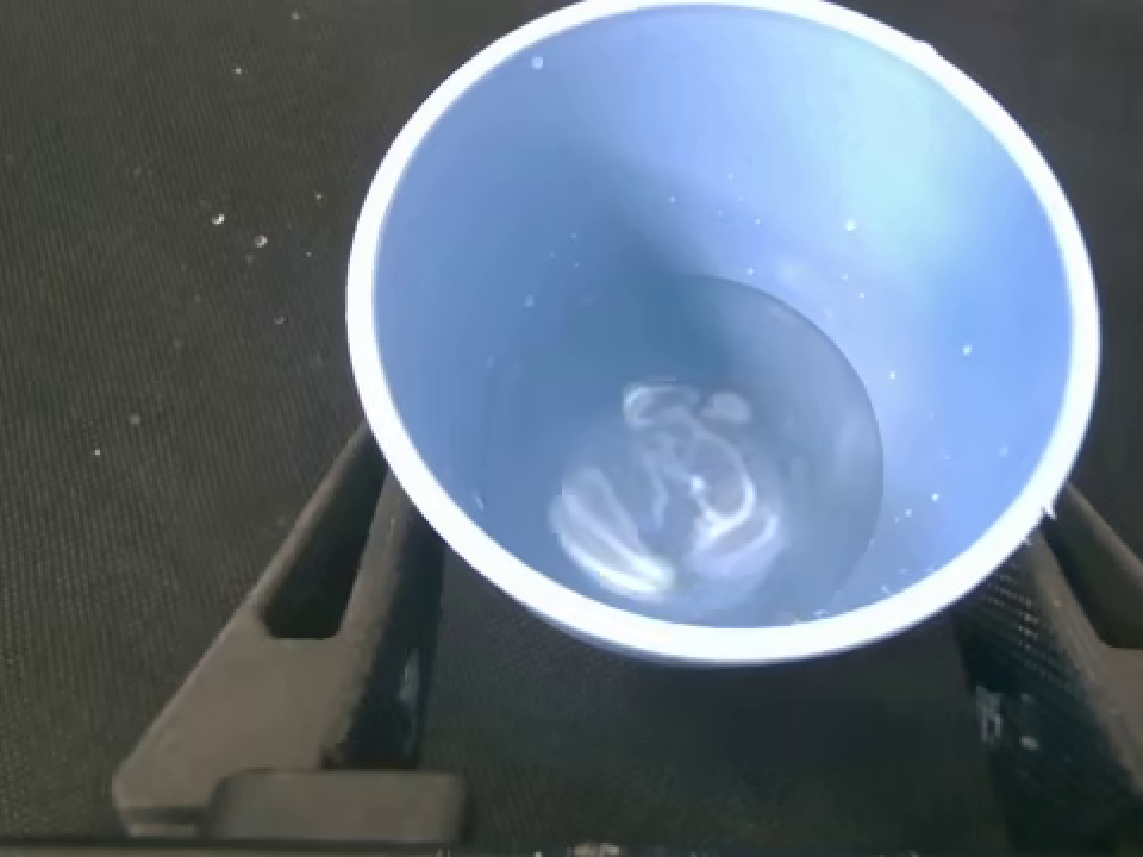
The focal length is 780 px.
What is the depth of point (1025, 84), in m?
0.22
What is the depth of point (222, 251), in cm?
20.1
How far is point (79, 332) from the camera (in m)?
0.19
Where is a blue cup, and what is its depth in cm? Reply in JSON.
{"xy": [725, 308], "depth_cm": 14.1}
